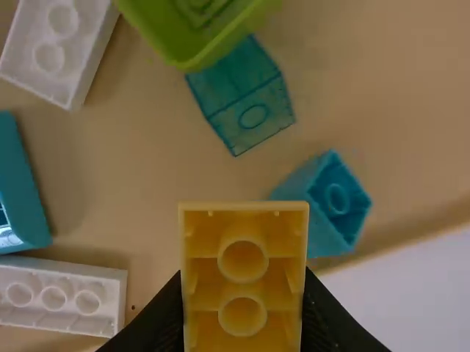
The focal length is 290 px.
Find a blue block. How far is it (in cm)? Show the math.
Position in the image: (240, 93)
Edges: (207, 119), (281, 73)
Size in the image = √((281 − 207)² + (119 − 73)²) = 87 px
Real size ≈ 3.4 cm
Depth = focal length × real size / size in the image = 290 × 3.4 / 87 = 11.3 cm
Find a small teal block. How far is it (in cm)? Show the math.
Position in the image: (324, 182)
Edges: (300, 167), (353, 248)
Size in the image = √((353 − 300)² + (248 − 167)²) = 97 px
Real size ≈ 4.2 cm
Depth = focal length × real size / size in the image = 290 × 4.2 / 97 = 12.6 cm
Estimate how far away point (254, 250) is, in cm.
8.0
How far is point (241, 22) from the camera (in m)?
0.086
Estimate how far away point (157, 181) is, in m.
0.140
